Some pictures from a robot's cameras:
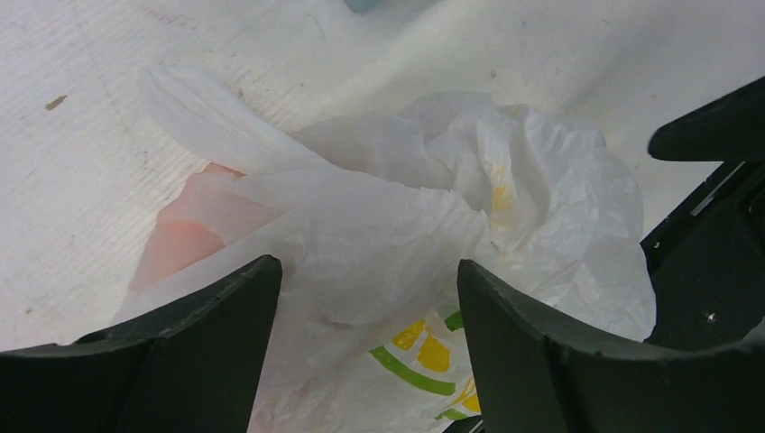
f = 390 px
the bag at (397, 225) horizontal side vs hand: right
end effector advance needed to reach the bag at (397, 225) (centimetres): 1.2
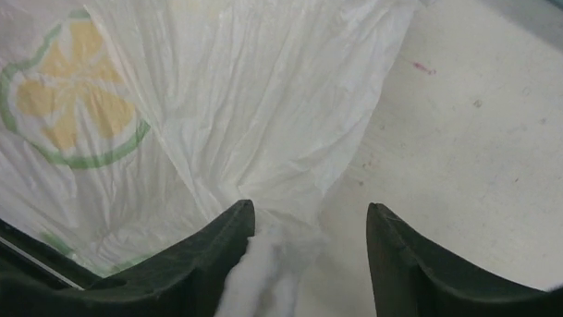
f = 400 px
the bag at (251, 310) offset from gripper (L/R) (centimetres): left by 1.4
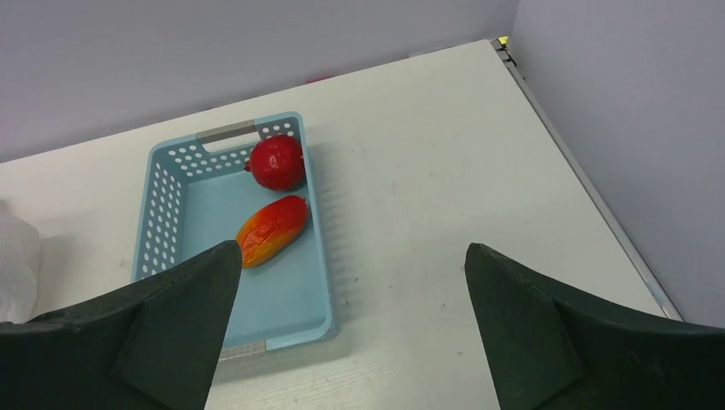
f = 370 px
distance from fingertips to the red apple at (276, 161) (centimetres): 34.6
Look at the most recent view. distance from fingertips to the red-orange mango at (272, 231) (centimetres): 31.3
